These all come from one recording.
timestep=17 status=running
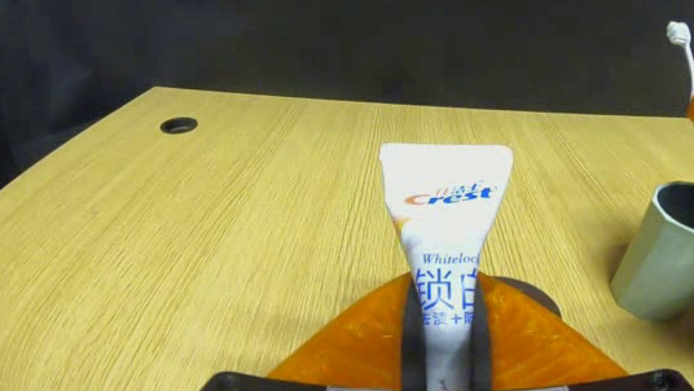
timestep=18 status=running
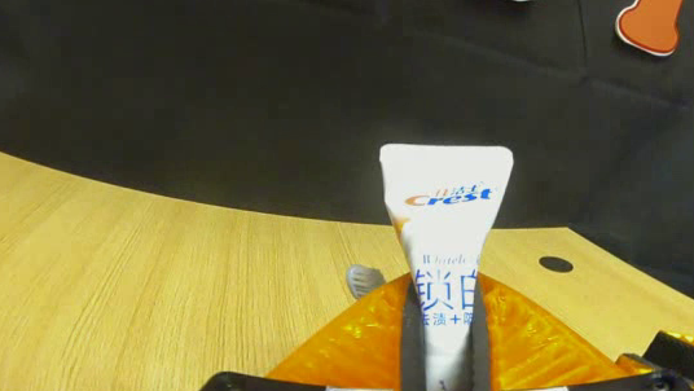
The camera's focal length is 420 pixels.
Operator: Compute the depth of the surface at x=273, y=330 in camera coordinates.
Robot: ~356 mm
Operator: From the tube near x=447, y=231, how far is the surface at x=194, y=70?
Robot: ~406 mm
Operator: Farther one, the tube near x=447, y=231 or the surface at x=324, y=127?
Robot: the surface at x=324, y=127
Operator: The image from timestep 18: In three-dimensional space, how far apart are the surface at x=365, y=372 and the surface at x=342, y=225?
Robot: ~505 mm
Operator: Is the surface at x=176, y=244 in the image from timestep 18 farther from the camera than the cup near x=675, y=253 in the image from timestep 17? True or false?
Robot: true
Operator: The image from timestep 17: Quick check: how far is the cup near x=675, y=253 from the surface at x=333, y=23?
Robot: ~494 mm
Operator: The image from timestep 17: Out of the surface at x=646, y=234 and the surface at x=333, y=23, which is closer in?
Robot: the surface at x=646, y=234
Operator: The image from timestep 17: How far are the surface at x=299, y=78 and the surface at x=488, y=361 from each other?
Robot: ~556 mm
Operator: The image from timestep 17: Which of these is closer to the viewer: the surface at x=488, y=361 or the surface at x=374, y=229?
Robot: the surface at x=488, y=361
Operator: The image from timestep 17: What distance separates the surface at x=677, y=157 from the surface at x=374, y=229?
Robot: ~449 mm
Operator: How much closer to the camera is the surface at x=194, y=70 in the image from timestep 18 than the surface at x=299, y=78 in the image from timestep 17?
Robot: 145 mm
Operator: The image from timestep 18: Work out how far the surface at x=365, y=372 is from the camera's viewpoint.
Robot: ~96 mm
